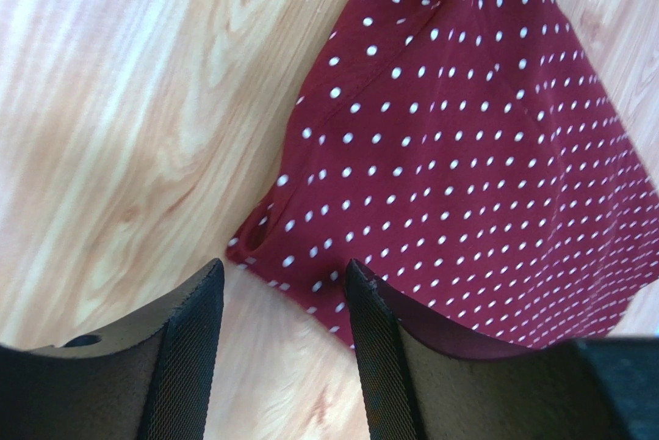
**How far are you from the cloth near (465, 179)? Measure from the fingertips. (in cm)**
11.3

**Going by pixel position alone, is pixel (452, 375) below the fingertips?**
yes

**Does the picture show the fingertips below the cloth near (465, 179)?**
yes

